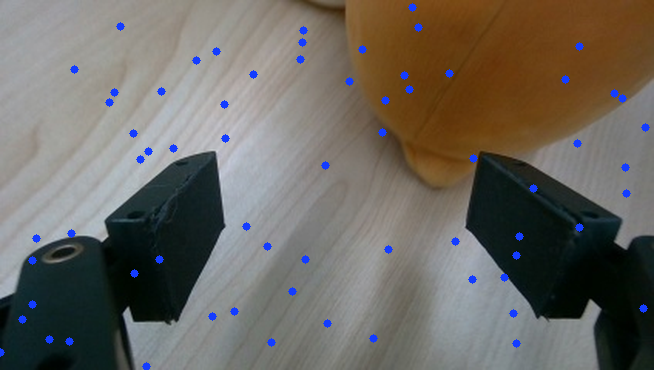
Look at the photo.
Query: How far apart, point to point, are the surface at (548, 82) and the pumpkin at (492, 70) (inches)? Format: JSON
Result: {"answer_in": 0.5}
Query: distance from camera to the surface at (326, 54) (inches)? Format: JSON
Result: {"answer_in": 6.8}
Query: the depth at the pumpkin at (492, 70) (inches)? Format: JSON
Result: {"answer_in": 3.4}
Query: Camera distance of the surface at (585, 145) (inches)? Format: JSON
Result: {"answer_in": 5.9}
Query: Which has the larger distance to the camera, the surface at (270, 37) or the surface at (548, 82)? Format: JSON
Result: {"answer": "surface at (270, 37)"}
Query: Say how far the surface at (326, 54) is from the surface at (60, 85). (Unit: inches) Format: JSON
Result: {"answer_in": 5.1}
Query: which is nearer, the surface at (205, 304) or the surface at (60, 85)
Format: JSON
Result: {"answer": "surface at (205, 304)"}
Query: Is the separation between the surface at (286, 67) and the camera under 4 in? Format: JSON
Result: {"answer": false}
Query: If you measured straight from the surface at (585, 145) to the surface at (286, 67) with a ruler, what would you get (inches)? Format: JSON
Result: {"answer_in": 5.7}
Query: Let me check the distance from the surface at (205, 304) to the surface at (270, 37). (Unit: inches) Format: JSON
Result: {"answer_in": 5.3}
